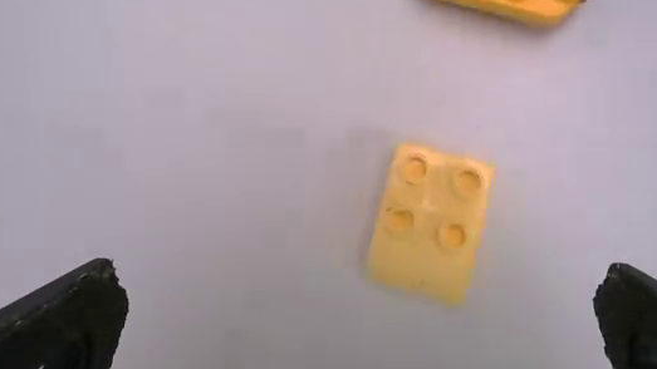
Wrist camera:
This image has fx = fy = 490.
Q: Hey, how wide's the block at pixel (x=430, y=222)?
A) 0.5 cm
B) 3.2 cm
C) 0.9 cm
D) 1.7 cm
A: B
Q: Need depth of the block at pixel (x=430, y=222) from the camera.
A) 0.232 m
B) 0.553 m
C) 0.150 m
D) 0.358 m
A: C
